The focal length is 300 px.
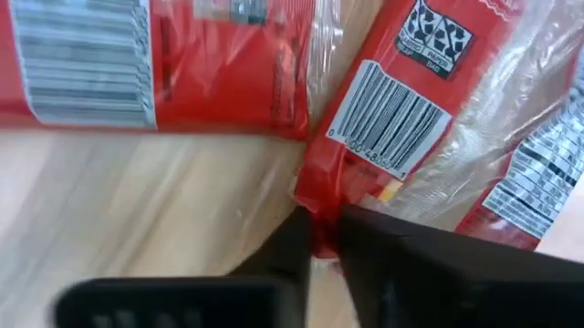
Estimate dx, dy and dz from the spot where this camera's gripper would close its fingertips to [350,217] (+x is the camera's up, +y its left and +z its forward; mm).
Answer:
(4, -6, -24)

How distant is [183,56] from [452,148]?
0.293 ft

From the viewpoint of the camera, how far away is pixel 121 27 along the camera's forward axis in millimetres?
74

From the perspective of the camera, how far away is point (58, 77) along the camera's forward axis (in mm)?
74

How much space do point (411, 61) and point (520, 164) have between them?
0.06m

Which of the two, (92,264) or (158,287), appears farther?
(92,264)

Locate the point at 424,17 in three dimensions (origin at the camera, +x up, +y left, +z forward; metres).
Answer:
(0.046, -0.040, 0.090)

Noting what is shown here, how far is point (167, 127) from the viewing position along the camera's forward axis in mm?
84

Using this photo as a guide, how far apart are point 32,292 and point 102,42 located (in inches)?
2.95

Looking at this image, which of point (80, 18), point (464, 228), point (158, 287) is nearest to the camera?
point (158, 287)

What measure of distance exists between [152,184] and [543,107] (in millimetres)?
133

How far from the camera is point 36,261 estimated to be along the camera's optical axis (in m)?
0.08

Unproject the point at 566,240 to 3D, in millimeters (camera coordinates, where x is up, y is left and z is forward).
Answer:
(-30, -109, 118)

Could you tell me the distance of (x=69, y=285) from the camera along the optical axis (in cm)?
8.9

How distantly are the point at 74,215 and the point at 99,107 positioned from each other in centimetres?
3.4

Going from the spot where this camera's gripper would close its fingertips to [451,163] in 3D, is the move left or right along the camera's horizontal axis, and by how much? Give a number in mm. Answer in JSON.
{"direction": "right", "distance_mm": 44}

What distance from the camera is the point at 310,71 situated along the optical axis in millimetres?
91

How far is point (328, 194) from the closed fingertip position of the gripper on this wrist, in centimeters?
1.9

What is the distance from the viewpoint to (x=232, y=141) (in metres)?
0.09

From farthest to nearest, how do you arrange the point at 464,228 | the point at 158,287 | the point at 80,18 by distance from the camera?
the point at 464,228 > the point at 80,18 > the point at 158,287

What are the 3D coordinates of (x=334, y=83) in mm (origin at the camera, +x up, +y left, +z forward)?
(27, -13, 94)

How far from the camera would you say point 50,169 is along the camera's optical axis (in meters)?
0.08

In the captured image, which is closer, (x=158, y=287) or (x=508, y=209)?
(x=158, y=287)

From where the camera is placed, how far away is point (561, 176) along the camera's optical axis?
105 mm

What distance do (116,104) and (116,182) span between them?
24 mm

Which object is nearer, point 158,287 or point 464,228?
point 158,287
